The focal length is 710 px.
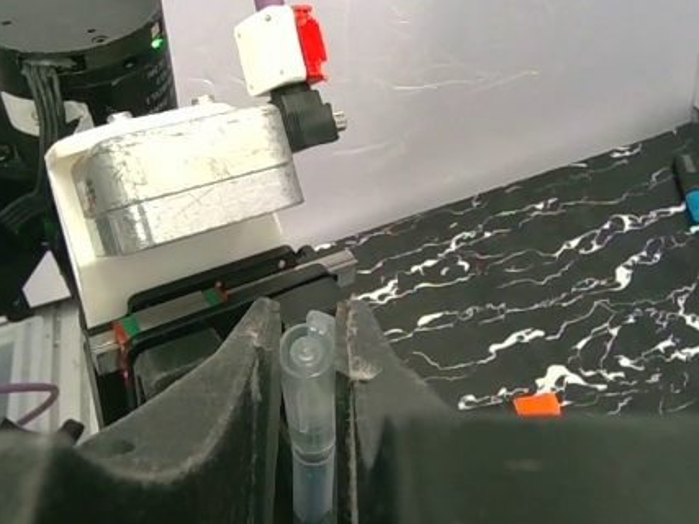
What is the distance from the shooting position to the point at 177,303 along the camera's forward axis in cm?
18.7

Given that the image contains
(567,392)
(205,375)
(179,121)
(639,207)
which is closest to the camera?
(205,375)

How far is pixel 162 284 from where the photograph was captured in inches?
7.47

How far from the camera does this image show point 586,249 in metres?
0.706

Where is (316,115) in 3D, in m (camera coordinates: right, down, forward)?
(-0.008, -0.034, 0.165)

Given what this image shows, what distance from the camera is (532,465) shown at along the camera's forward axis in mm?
34

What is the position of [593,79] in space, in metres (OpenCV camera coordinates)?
(0.274, -0.205, 0.788)

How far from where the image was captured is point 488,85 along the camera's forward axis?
0.752 m

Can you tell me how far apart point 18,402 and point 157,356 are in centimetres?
58.6

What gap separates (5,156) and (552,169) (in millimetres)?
670

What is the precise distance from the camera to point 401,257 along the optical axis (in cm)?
74.2

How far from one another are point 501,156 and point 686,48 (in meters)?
0.247

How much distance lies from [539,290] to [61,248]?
0.508 metres

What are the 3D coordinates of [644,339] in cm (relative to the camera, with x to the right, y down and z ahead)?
(25.5, 6.7, 61.8)

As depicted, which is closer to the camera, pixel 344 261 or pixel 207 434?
pixel 207 434

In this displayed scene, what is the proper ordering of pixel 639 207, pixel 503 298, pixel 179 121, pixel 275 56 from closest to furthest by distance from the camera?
pixel 179 121 < pixel 275 56 < pixel 503 298 < pixel 639 207

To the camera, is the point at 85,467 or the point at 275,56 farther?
the point at 275,56

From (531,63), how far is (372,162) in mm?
200

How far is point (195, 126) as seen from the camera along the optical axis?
144mm

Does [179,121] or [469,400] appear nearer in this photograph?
[179,121]

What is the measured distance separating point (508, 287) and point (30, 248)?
50.0 centimetres

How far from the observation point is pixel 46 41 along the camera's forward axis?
7.78 inches

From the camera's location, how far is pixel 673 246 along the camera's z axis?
690mm
